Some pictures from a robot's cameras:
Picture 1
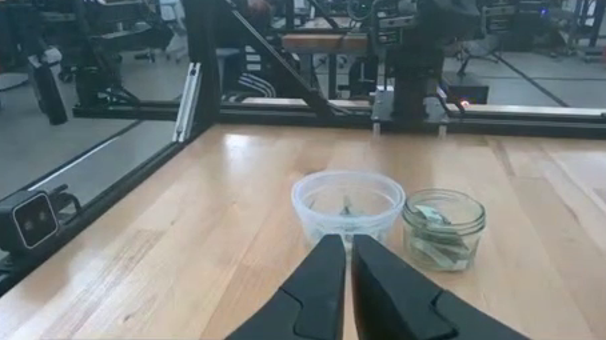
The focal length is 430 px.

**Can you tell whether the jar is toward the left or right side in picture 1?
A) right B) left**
A)

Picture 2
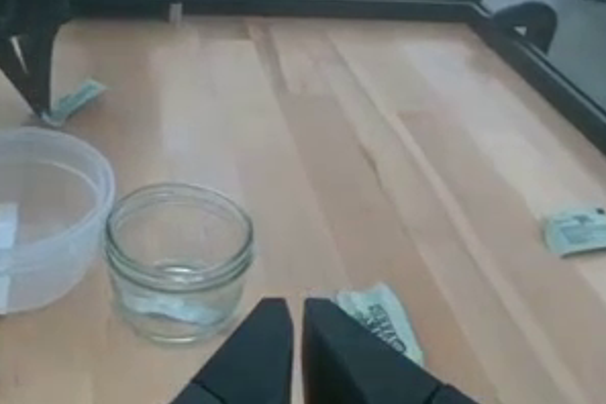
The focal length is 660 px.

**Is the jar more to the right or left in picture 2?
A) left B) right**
A)

